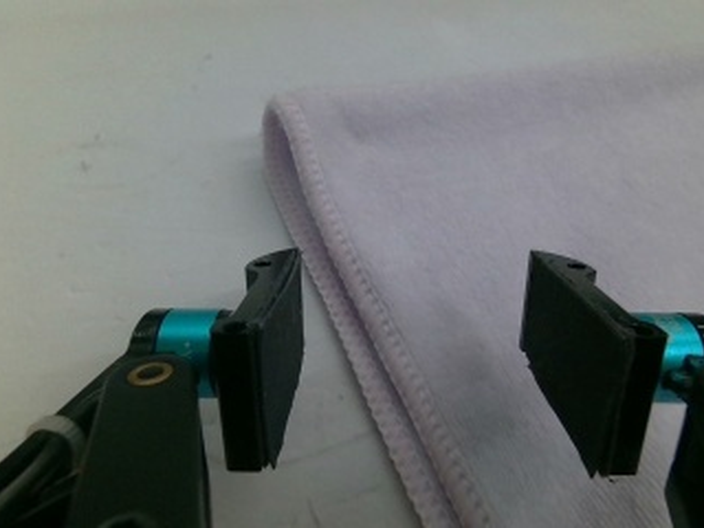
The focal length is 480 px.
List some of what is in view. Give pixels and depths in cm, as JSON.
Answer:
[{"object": "stitched hem", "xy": [364, 331], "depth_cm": 12.0}]

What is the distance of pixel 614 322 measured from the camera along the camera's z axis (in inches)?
2.79

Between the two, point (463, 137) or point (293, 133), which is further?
point (463, 137)

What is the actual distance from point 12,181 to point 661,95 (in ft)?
0.78

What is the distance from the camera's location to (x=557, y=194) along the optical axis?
0.519 ft

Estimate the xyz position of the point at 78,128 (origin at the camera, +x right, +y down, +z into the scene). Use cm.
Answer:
(-8.1, -4.0, 14.3)

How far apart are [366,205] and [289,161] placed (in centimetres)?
2.7

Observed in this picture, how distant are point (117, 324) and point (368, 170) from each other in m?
0.08

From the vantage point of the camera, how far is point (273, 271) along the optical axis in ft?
0.29

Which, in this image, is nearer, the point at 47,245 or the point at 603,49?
the point at 47,245

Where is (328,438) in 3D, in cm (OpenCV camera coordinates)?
(-0.5, 3.8, 10.4)

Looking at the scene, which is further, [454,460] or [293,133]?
[293,133]

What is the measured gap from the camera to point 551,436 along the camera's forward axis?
4.36 inches

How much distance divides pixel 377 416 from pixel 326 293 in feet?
0.11

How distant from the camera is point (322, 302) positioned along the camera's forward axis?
0.12 meters

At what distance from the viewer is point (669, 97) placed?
199mm

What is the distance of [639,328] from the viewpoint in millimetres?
69

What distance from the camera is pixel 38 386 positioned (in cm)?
10.1
